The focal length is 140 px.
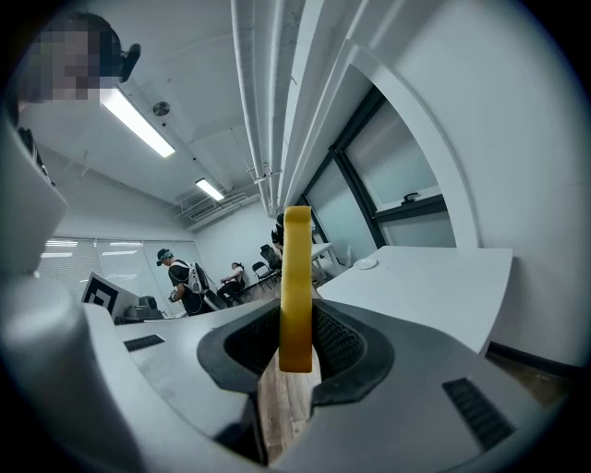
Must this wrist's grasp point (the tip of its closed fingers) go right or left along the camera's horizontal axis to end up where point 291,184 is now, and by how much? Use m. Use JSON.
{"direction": "left", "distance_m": 0.101}

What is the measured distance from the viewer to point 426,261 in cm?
50.8

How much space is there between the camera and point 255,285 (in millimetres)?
4401

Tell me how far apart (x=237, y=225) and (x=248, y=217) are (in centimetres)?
46.7

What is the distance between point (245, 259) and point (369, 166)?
4344 mm

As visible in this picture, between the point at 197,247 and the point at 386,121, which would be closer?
the point at 386,121

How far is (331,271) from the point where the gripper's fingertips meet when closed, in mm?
2817

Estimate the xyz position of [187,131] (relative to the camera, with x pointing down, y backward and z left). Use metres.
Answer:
(-1.591, -1.542, 1.698)

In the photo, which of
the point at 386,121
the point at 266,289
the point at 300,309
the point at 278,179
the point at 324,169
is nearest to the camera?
the point at 300,309

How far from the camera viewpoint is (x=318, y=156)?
4.855ft

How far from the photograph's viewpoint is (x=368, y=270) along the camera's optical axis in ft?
2.451

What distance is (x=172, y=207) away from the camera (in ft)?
10.707

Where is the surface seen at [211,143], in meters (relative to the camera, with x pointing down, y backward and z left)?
(-1.656, -2.055, 1.580)

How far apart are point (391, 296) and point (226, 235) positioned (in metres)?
4.791

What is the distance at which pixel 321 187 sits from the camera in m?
2.163

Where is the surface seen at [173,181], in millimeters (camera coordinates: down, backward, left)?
(-1192, -2441, 2817)

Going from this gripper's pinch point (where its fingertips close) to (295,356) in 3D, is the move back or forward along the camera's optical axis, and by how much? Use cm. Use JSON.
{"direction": "back", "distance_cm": 2.5}

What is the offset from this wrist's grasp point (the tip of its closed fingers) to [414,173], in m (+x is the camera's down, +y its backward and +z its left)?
(-0.474, -0.648, -0.815)

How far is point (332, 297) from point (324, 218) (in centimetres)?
212.0

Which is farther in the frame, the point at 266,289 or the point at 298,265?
the point at 266,289

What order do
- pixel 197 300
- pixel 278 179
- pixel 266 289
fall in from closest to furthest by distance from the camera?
1. pixel 197 300
2. pixel 278 179
3. pixel 266 289

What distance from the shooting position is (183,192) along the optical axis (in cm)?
300.4

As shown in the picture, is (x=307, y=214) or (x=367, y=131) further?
(x=367, y=131)

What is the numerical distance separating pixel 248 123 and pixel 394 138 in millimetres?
1052

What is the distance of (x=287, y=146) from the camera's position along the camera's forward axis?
1420mm

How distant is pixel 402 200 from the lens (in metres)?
0.964

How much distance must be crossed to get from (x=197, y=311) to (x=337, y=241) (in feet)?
7.825
